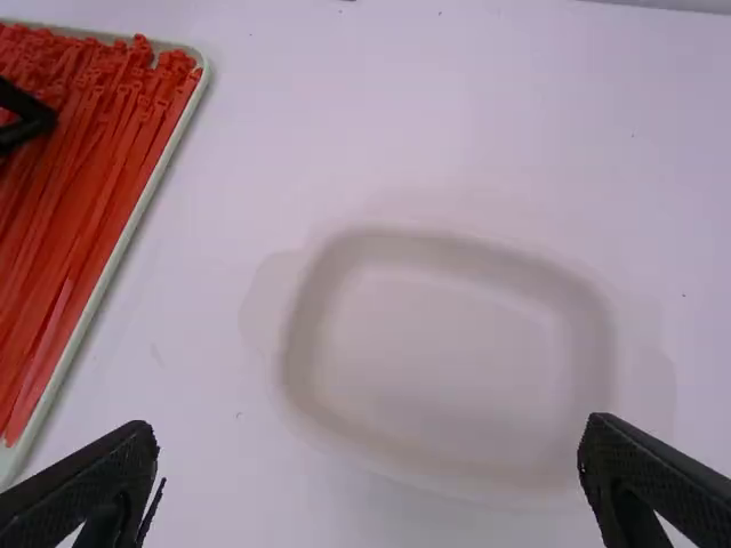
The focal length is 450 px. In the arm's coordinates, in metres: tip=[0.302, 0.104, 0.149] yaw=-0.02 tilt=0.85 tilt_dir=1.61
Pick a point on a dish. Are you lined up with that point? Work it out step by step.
Dish: pixel (446, 354)
Spot straight below the gripper: (392, 455)
Error right in the image ≈ 0.034 m
Error up in the image ≈ 0.060 m
Image right, in the arm's axes = (cos(yaw), sin(yaw)) = (cos(-0.02), sin(-0.02)) = (1.000, -0.020)
Image up, in the arm's axes = (-sin(yaw), cos(yaw)) = (0.020, 1.000)
Move = error right × image right + error up × image up = 0.034 × (1.000, -0.020) + 0.060 × (0.020, 1.000) = (0.035, 0.059) m
New position = tip + move = (0.302, 0.104) + (0.035, 0.059) = (0.337, 0.163) m
Distance to move = √(0.035² + 0.059²) = 0.069 m
Lined up (within 0.02 m)? 0.069 ≥ 0.02, so no
